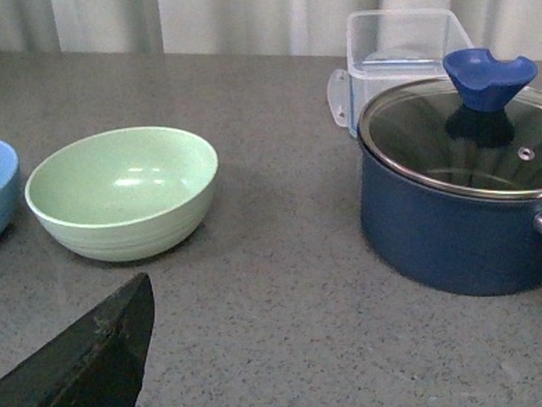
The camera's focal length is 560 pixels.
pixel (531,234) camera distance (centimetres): 31.2
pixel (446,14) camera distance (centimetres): 65.7
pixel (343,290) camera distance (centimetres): 36.9
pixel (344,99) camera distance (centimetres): 59.7
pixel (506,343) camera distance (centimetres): 32.3
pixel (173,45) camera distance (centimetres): 76.6
